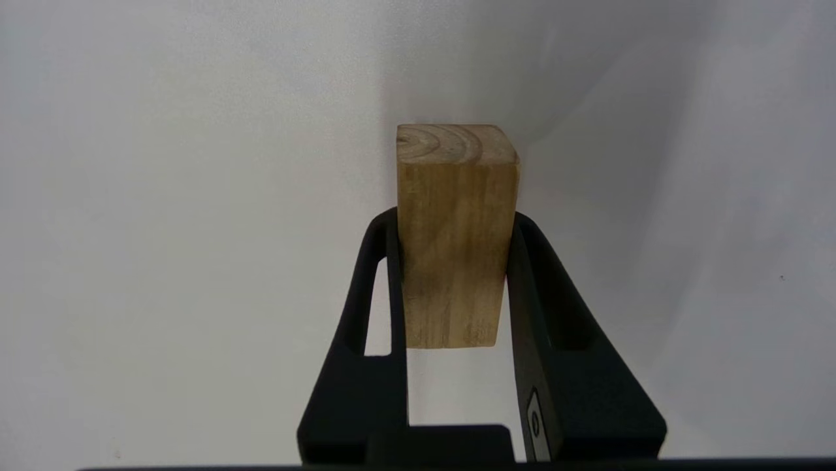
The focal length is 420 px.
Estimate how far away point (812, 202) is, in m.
0.129
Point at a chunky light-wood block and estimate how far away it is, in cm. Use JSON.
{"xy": [455, 235], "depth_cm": 10.7}
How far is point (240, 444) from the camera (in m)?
0.264
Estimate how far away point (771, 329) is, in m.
0.157
